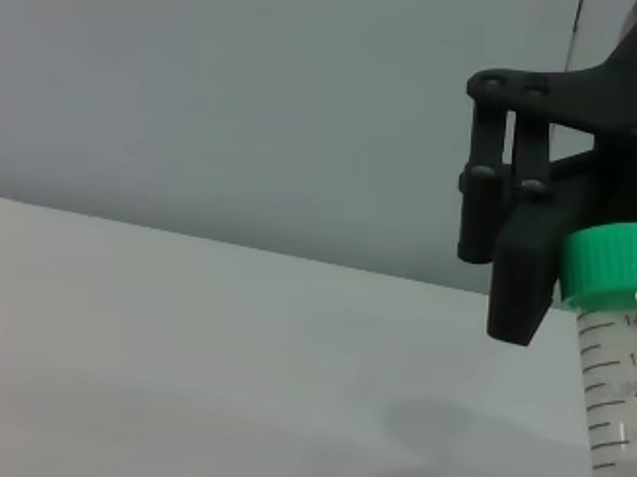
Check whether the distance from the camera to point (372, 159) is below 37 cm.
no

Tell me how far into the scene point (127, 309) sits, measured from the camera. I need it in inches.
26.9

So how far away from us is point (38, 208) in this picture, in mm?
811

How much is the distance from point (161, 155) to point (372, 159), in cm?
14.1

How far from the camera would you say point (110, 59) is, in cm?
78.5

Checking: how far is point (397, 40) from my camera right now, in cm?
76.2

